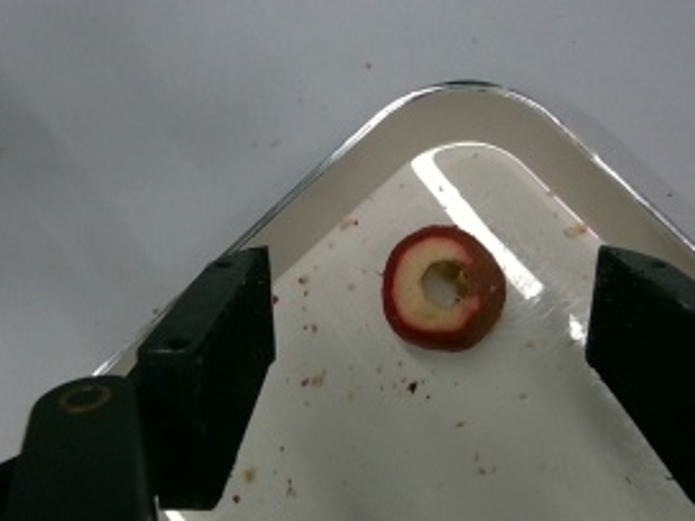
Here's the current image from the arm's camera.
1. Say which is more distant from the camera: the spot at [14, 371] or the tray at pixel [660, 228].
the spot at [14, 371]
